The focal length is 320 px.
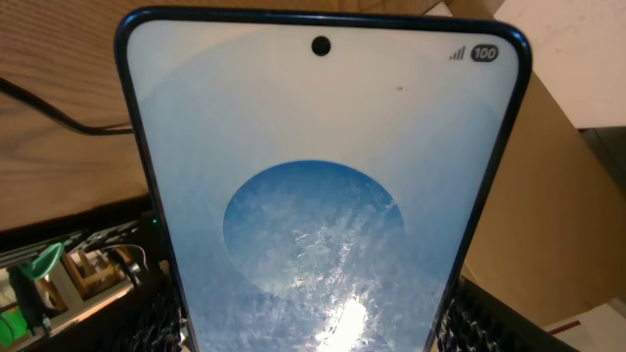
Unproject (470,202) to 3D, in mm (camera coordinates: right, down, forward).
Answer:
(35, 6, 71)

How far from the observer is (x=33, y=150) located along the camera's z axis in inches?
8.53

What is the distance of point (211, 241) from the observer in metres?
0.08

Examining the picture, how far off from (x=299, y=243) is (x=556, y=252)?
95.8cm

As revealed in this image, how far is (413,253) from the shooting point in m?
0.08

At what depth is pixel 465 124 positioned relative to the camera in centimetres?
6.3

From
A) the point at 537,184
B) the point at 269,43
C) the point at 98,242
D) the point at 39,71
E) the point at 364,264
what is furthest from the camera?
the point at 537,184

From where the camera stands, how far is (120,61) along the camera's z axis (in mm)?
59

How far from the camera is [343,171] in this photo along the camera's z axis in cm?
6.8

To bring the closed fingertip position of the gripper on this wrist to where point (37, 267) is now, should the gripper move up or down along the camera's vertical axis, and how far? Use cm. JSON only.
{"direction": "down", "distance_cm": 7.3}

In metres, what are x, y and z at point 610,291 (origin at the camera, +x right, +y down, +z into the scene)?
(0.716, 0.281, 0.765)

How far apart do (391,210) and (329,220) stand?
0.01m

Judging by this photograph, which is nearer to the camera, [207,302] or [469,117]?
[469,117]

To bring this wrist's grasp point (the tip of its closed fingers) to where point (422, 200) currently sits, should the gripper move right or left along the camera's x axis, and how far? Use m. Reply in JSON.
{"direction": "right", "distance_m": 0.025}

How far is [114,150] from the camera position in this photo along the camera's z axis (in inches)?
11.17

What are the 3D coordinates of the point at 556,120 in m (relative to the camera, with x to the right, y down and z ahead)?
(0.594, -0.137, 0.778)

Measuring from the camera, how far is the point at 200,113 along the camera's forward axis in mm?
63

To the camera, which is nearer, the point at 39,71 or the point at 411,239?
the point at 411,239

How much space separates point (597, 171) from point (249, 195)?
3.211ft

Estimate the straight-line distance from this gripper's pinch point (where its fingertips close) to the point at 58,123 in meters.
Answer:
0.21

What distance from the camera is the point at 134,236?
458 mm

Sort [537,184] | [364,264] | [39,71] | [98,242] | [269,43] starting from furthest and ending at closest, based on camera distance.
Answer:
[537,184], [98,242], [39,71], [364,264], [269,43]

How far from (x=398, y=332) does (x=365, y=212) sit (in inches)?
1.61

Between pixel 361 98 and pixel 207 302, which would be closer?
pixel 361 98

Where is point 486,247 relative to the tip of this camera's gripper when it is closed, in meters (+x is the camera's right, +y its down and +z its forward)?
(0.457, 0.158, 0.749)

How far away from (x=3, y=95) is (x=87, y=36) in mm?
54

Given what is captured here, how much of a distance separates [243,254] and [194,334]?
0.115 feet
